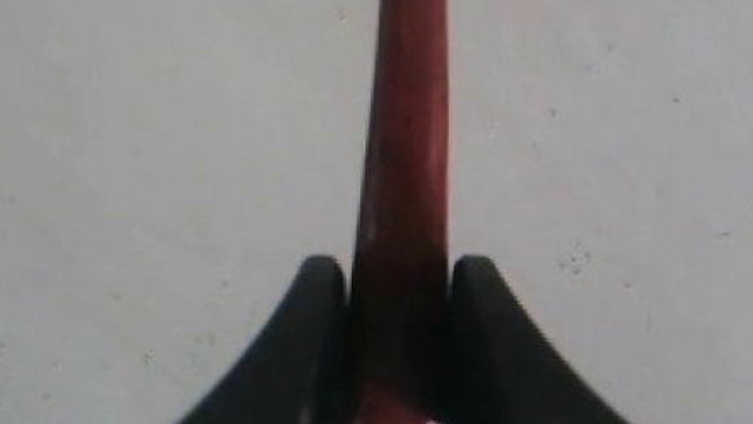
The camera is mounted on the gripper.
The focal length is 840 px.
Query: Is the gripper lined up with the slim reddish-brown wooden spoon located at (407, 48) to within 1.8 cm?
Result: No.
